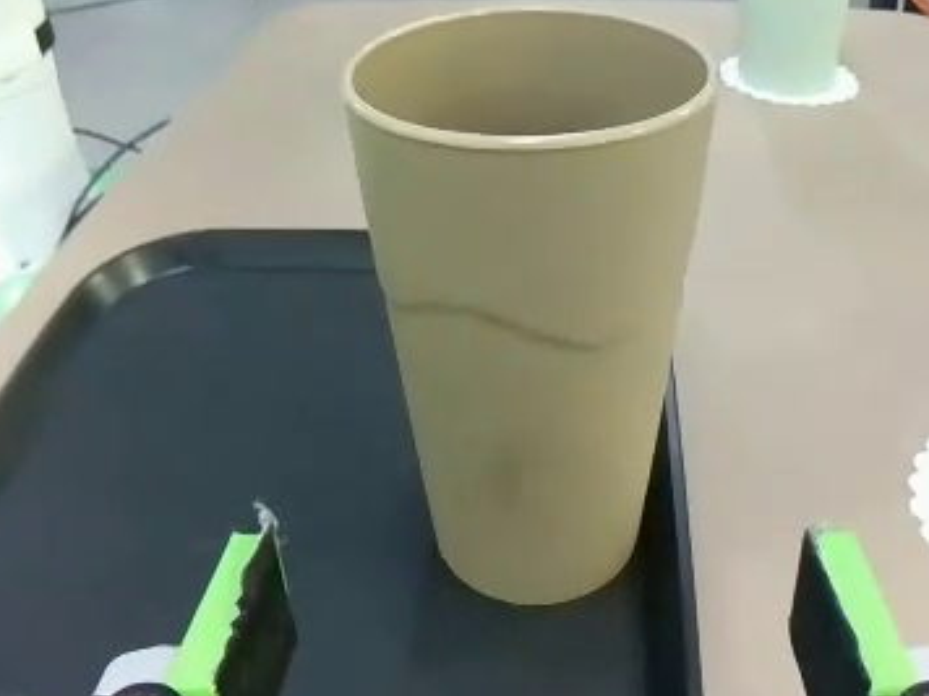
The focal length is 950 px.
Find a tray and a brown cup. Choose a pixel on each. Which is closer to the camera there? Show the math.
Tray: at (217, 376), depth ≈ 36.5 cm
Brown cup: at (536, 155), depth ≈ 17.6 cm
Depths: 17.6 < 36.5
Closer: brown cup
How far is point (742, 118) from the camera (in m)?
0.57
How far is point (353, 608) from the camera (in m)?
0.27
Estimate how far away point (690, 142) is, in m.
0.19
